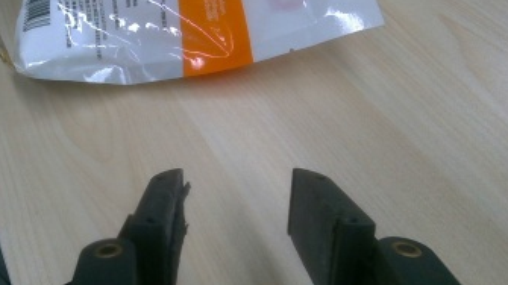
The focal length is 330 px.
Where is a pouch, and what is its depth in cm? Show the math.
Location: (190, 20)
Edge pixels: (17, 37), (334, 37)
Apparent span = 334 - 17 = 317 px
True span ≈ 16.6 cm
Distance from the camera = focal length * true span / apparent span = 330 * 16.6 / 317 = 17.3 cm
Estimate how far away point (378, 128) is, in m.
0.157
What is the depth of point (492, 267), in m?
0.127
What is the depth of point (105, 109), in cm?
18.3
